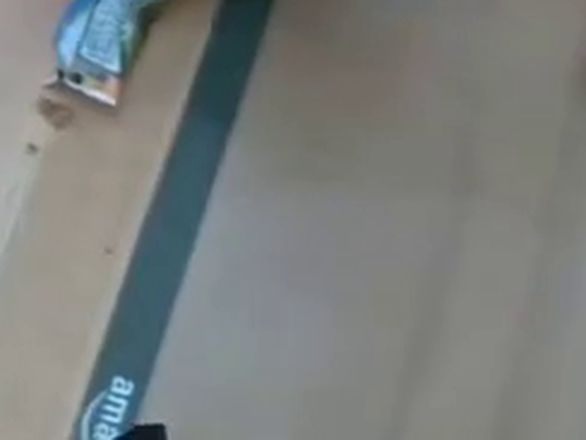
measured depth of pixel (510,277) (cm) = 37.6
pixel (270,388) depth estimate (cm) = 34.5
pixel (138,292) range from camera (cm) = 35.0
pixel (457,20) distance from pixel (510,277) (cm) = 13.8
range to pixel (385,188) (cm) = 38.1
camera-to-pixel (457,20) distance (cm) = 41.4
